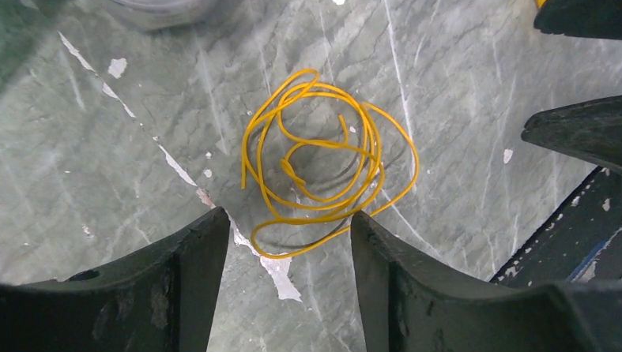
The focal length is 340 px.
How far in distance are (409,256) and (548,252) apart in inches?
9.80

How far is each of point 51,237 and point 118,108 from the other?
0.209 feet

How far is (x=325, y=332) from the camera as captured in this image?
0.685 feet

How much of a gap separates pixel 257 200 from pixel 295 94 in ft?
0.191

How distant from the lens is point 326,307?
0.206m

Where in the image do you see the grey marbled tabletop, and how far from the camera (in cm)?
[474, 47], 21.5 cm

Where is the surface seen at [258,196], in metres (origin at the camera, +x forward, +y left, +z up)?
(0.178, 0.028, -0.011)

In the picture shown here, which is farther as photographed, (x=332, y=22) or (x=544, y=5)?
(x=332, y=22)

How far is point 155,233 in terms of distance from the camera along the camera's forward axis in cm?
16.1

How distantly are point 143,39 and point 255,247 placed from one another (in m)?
0.113

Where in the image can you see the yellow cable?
(328,162)

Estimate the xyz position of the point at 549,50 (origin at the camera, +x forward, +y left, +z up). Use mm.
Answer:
(240, -167, 88)

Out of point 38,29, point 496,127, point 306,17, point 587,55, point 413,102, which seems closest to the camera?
point 38,29

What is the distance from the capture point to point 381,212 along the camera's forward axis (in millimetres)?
209

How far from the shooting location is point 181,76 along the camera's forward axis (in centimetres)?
15.4

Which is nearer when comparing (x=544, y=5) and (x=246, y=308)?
(x=544, y=5)

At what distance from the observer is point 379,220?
0.210 meters

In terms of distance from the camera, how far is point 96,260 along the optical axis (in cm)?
15.3

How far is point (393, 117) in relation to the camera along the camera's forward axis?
200 millimetres
